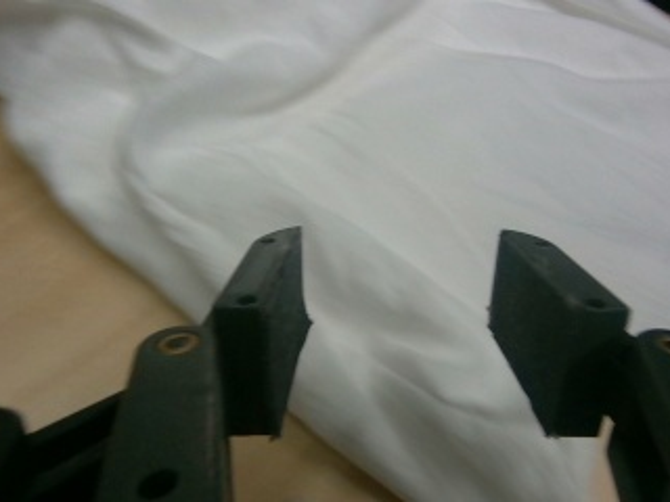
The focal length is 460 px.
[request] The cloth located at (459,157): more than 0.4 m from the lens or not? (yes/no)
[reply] no
